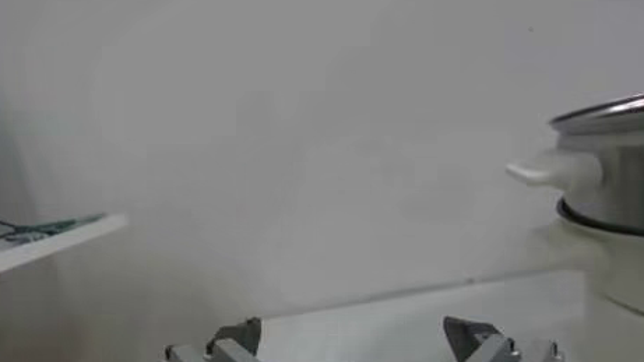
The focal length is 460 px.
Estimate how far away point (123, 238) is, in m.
0.734
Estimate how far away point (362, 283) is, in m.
0.689
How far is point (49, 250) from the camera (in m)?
0.471
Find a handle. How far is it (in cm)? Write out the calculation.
Location: (566, 169)
Opposite edges: (509, 164), (602, 175)
Span in pixels = √((602 − 509)² + (175 − 164)²) = 94 px
Real span ≈ 6.8 cm
Depth = focal length × real span / span in pixels = 460 × 6.8 / 94 = 33.3 cm
